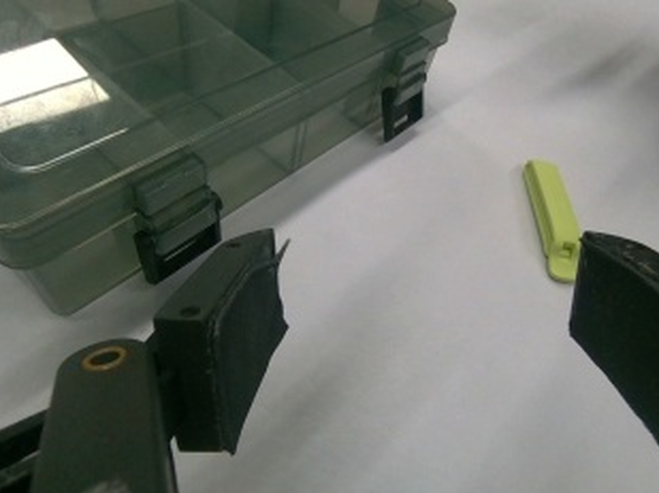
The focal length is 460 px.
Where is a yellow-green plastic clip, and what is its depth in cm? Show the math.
Pixel: (553, 212)
Opposite edges: (538, 224), (575, 214)
Apparent size = √((575 - 538)² + (224 - 214)²) = 38 px
Real size ≈ 1.7 cm
Depth = focal length × real size / apparent size = 460 × 1.7 / 38 = 20.6 cm
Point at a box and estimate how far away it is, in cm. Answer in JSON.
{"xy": [126, 112], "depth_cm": 13.2}
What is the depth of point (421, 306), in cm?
17.2
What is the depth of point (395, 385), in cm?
15.2
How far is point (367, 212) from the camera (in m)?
0.191
